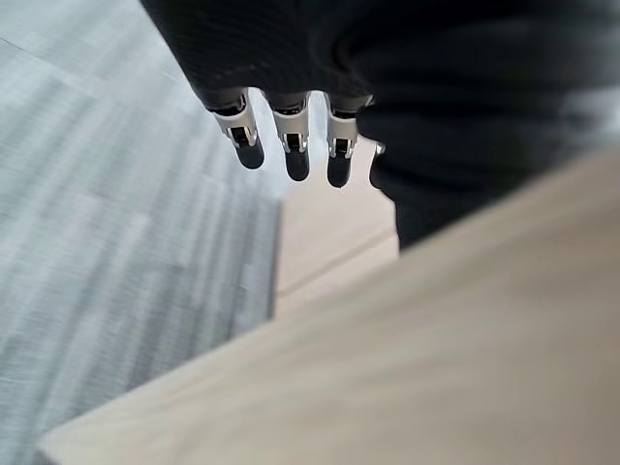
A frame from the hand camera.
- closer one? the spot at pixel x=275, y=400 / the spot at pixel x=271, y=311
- The spot at pixel x=275, y=400
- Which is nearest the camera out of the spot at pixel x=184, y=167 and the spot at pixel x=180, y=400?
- The spot at pixel x=180, y=400
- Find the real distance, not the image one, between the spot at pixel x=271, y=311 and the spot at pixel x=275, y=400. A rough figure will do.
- 75 cm
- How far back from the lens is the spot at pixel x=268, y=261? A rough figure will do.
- 93 cm
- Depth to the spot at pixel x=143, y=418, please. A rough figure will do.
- 16 cm
